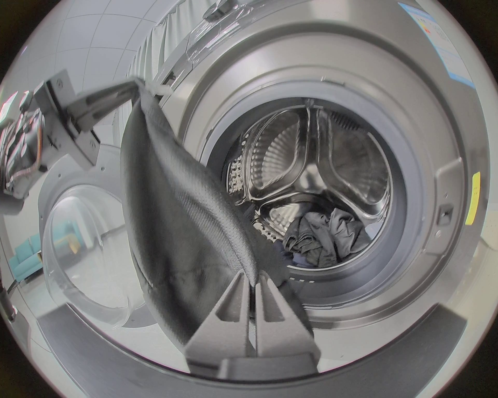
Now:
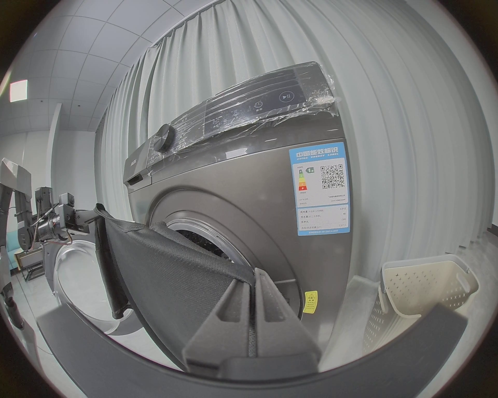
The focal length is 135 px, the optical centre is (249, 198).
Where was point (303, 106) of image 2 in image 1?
out of view
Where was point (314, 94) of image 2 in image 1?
out of view
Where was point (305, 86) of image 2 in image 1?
out of view
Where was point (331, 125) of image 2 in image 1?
out of view
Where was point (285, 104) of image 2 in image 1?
out of view
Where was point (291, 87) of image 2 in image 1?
out of view
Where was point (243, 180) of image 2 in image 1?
out of view
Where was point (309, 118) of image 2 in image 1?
out of view
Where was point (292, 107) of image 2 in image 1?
out of view
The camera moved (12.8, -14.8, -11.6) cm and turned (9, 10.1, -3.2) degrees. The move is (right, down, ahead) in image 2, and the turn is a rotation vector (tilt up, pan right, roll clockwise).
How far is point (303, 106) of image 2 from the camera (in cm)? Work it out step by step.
Match in image 1: out of view, so can't triangulate
Depth by eye ≈ 13.0 cm
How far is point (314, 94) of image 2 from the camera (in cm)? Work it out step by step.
Match in image 1: out of view, so can't triangulate
Depth by eye ≈ 12.4 cm
